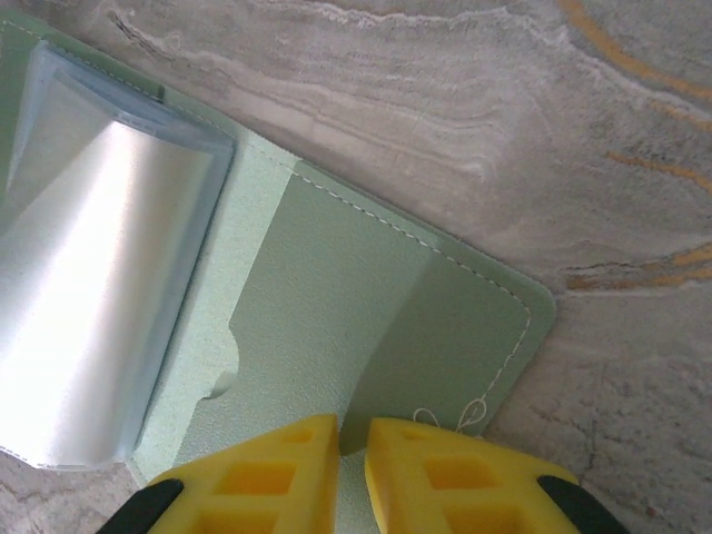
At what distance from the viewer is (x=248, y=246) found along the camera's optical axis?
0.332ft

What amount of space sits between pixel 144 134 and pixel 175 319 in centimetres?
4.7

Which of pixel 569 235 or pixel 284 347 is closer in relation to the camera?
pixel 569 235

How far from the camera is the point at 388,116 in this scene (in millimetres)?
87

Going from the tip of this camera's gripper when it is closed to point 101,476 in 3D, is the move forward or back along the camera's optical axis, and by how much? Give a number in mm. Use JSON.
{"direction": "forward", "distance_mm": 47}

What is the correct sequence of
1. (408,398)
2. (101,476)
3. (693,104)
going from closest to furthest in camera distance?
(693,104)
(408,398)
(101,476)

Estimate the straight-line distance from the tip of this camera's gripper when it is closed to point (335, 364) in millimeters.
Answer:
16

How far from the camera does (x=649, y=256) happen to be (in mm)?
71

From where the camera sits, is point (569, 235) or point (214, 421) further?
point (214, 421)

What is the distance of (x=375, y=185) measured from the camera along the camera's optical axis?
9.0 centimetres

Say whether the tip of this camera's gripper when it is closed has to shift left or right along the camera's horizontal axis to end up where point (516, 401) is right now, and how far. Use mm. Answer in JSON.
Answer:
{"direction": "right", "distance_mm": 29}

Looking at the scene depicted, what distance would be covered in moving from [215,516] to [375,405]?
0.136 feet

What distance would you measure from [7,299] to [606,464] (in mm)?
132

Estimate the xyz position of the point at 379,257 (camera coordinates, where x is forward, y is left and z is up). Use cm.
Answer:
(9.0, -0.5, 0.2)

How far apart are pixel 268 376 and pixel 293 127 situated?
5.8 cm

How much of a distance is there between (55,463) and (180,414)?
0.033 meters

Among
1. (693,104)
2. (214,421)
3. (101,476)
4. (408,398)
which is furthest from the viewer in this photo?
(101,476)

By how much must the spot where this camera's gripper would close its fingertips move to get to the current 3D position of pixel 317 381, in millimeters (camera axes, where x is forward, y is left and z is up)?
(4, 10, 10)

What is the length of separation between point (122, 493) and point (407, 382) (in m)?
0.108

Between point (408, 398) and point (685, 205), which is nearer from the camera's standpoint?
point (685, 205)

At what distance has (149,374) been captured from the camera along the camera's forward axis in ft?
0.373

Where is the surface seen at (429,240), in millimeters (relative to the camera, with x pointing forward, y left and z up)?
(86, -14, 5)

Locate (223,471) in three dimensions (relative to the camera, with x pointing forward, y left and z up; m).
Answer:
(0.067, 0.021, -0.032)

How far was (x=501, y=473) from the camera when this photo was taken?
66 mm

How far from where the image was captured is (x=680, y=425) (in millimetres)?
72

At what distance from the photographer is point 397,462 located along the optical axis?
6.9 cm

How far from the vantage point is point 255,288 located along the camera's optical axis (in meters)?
0.102
